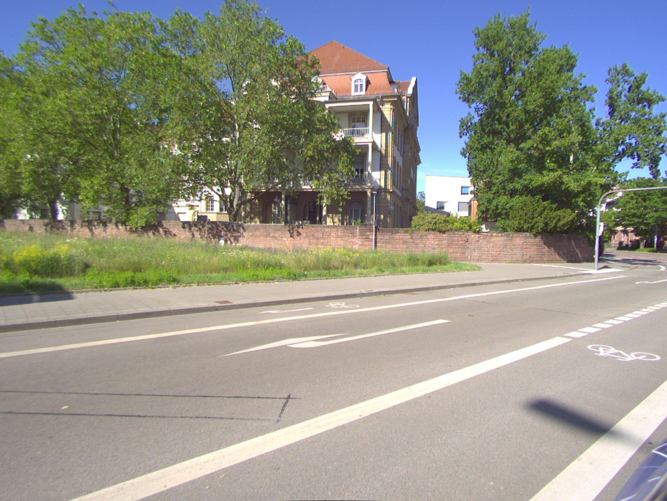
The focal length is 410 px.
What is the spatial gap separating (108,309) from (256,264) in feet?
24.0

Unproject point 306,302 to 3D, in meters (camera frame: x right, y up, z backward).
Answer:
(-0.69, -1.28, -10.59)

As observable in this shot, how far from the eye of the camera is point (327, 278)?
14961 mm

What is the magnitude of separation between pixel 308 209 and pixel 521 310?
118 feet

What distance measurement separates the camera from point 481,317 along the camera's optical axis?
8.74m

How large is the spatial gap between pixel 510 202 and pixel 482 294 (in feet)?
74.9

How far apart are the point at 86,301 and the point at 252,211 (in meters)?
37.7

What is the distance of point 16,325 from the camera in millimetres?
7005

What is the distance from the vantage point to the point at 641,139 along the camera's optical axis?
2975 centimetres

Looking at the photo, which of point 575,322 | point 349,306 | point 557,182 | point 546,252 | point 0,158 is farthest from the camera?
point 0,158

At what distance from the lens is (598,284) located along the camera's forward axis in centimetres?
1684

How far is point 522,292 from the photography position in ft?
45.1

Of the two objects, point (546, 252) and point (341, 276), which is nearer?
point (341, 276)

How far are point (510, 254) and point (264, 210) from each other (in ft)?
85.0

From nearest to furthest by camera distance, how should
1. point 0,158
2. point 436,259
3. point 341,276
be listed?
point 341,276, point 436,259, point 0,158

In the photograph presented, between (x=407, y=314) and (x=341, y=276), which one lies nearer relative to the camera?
(x=407, y=314)

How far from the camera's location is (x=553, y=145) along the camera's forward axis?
31270mm

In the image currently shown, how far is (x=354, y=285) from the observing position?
13472mm

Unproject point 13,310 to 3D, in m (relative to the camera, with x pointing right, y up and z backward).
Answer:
(-6.09, -1.10, -7.88)

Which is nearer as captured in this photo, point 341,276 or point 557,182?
point 341,276

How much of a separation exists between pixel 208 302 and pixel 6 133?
31.8 m

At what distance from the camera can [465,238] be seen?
30.3 metres

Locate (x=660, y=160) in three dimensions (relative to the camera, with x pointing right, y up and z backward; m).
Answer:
(23.98, 6.30, -30.28)
